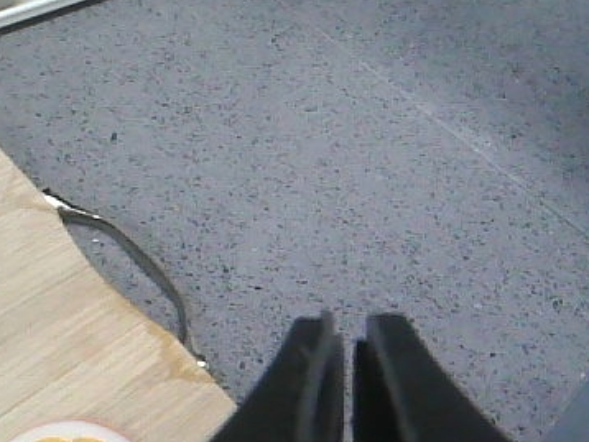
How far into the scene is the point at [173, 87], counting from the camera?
17.2 in

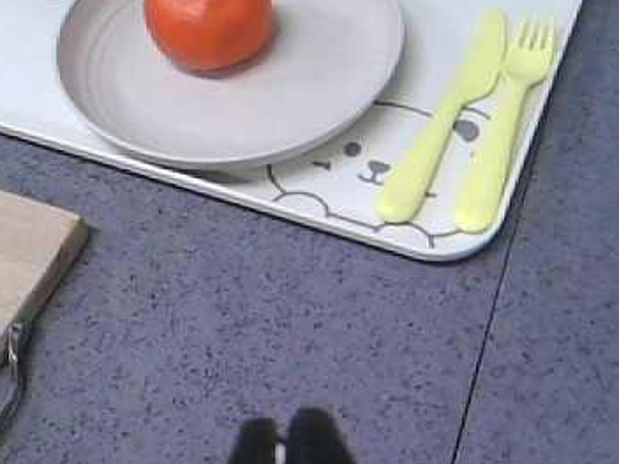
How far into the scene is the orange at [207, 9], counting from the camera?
18.3 in

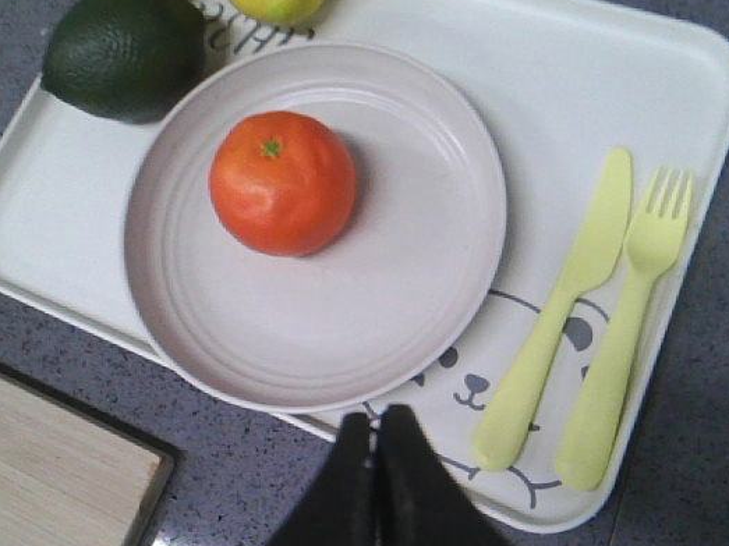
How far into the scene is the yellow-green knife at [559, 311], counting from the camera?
12.9 in

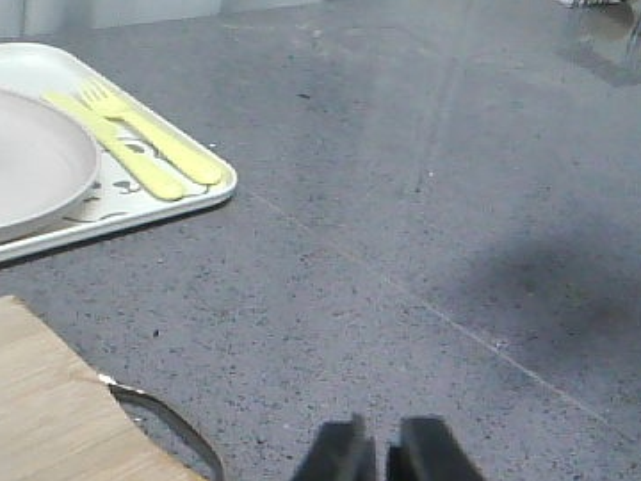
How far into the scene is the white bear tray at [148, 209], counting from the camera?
22.6 in

